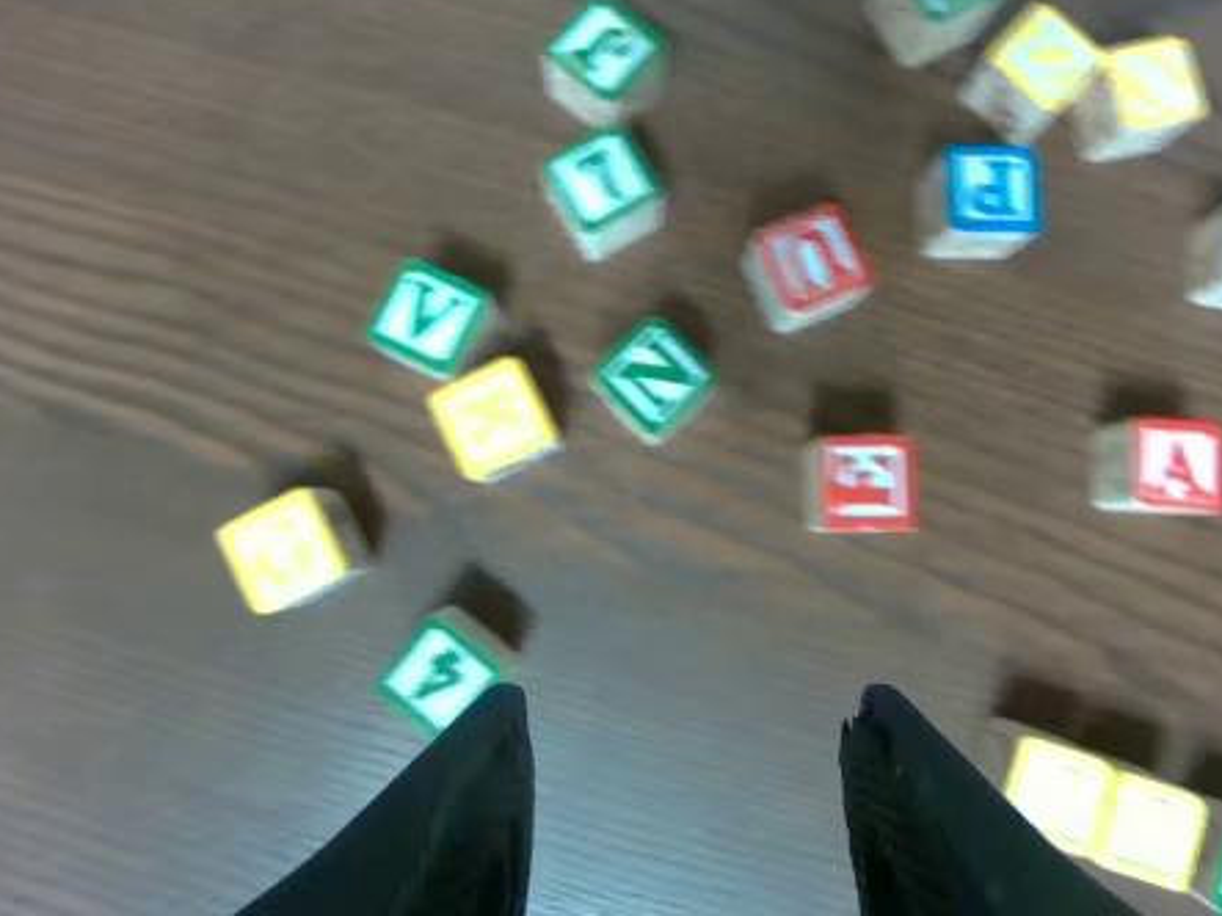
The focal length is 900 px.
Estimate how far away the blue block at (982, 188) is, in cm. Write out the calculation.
Actual span: about 3.3 cm
Edges: (944, 188), (1041, 188)
Apparent span = 1041 - 944 = 97 px
Depth = focal length * actual span / apparent span = 900 * 3.3 / 97 = 30.6 cm
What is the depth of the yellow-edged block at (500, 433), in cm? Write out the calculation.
Actual span: about 3.3 cm
Edges: (470, 373), (517, 467)
Apparent span = sqrt((517 - 470)^2 + (467 - 373)^2) = 105 px
Depth = focal length * actual span / apparent span = 900 * 3.3 / 105 = 28.3 cm
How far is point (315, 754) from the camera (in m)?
0.297
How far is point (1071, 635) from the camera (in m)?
0.313
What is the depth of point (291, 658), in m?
0.300
